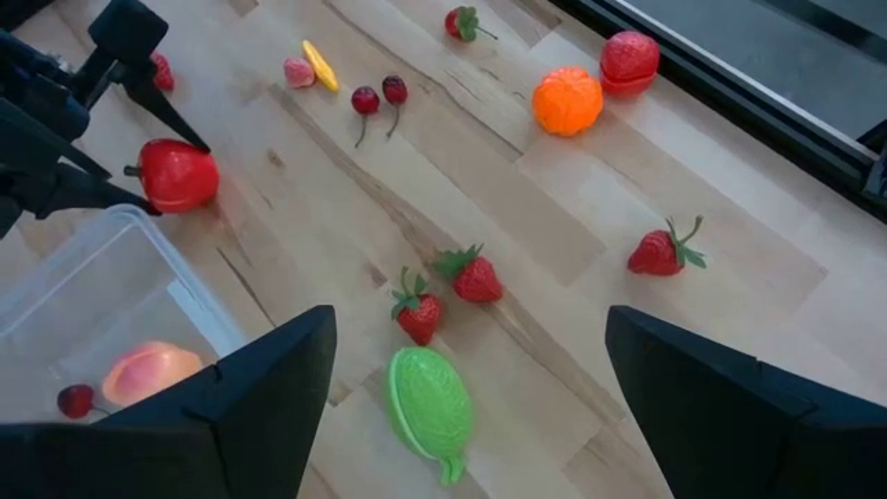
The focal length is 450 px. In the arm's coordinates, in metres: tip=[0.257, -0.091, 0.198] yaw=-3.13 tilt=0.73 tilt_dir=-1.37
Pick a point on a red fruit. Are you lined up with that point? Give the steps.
Red fruit: at (660, 255)
Spot straight below the gripper: (510, 382)
Offset right in the picture: about 0.102 m
Offset up in the picture: about 0.077 m
Picture right, in the arm's axes = (cos(yaw), sin(yaw)) = (cos(-3.13), sin(-3.13)) = (-1.000, -0.012)
Picture up, in the arm's axes = (-sin(yaw), cos(yaw)) = (0.012, -1.000)
Move = offset right * picture right + offset up * picture up = 0.102 * (-1.000, -0.012) + 0.077 * (0.012, -1.000) = (-0.101, -0.078) m
New position = tip + move = (0.257, -0.091) + (-0.101, -0.078) = (0.156, -0.169) m
Length of the move = sqrt((-0.101)^2 + (-0.078)^2) = 0.128 m
Lined up (within 0.02 m)? 0.128 >= 0.02, so no
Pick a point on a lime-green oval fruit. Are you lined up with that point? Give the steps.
Lime-green oval fruit: at (430, 401)
Spot straight below the gripper: (510, 382)
Offset right in the picture: about -0.046 m
Offset up in the picture: about -0.012 m
Picture right, in the arm's axes = (cos(yaw), sin(yaw)) = (cos(-3.13), sin(-3.13)) = (-1.000, -0.012)
Picture up, in the arm's axes = (-sin(yaw), cos(yaw)) = (0.012, -1.000)
Move = offset right * picture right + offset up * picture up = -0.046 * (-1.000, -0.012) + (-0.012) * (0.012, -1.000) = (0.046, 0.013) m
New position = tip + move = (0.257, -0.091) + (0.046, 0.013) = (0.303, -0.078) m
Length of the move = sqrt(0.046^2 + 0.013^2) = 0.048 m
Lined up (within 0.02 m)? 0.048 >= 0.02, so no
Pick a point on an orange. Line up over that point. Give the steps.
Orange: at (568, 96)
Spot straight below the gripper: (510, 382)
Offset right in the picture: about 0.054 m
Offset up in the picture: about 0.198 m
Picture right, in the arm's axes = (cos(yaw), sin(yaw)) = (cos(-3.13), sin(-3.13)) = (-1.000, -0.012)
Picture up, in the arm's axes = (-sin(yaw), cos(yaw)) = (0.012, -1.000)
Move = offset right * picture right + offset up * picture up = 0.054 * (-1.000, -0.012) + 0.198 * (0.012, -1.000) = (-0.052, -0.199) m
New position = tip + move = (0.257, -0.091) + (-0.052, -0.199) = (0.205, -0.290) m
Length of the move = sqrt((-0.052)^2 + (-0.199)^2) = 0.206 m
Lined up already (within 0.02 m)? 0.206 >= 0.02, so no
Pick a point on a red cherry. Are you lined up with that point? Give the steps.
Red cherry: at (75, 397)
Spot straight below the gripper: (510, 382)
Offset right in the picture: about -0.311 m
Offset up in the picture: about -0.008 m
Picture right, in the arm's axes = (cos(yaw), sin(yaw)) = (cos(-3.13), sin(-3.13)) = (-1.000, -0.012)
Picture up, in the arm's axes = (-sin(yaw), cos(yaw)) = (0.012, -1.000)
Move = offset right * picture right + offset up * picture up = -0.311 * (-1.000, -0.012) + (-0.008) * (0.012, -1.000) = (0.311, 0.012) m
New position = tip + move = (0.257, -0.091) + (0.311, 0.012) = (0.568, -0.079) m
Length of the move = sqrt(0.311^2 + 0.012^2) = 0.311 m
Lined up (within 0.02 m)? 0.311 >= 0.02, so no
